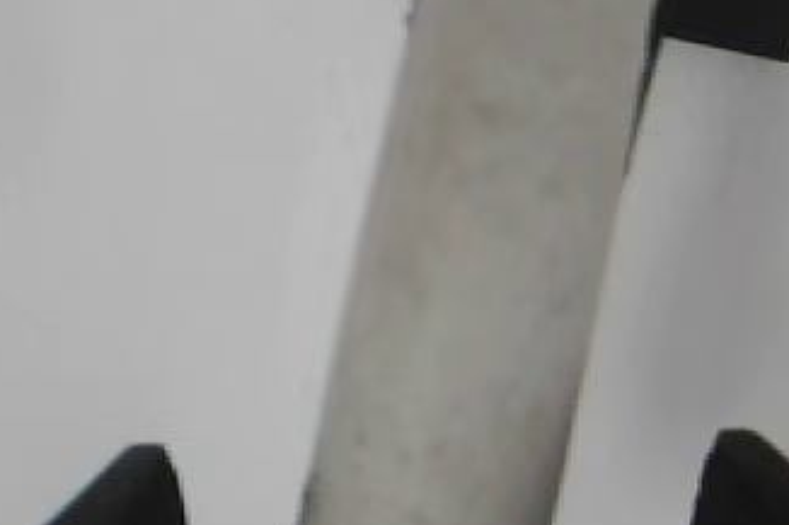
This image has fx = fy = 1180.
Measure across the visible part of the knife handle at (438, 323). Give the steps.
Actual span ≈ 1.7 cm
Endpoints: (347, 304), (586, 355)
Span in the image = sqrt((586 - 347)^2 + (355 - 304)^2) = 244 px
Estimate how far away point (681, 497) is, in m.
0.24
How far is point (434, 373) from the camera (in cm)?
7.8
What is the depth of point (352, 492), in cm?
8.1
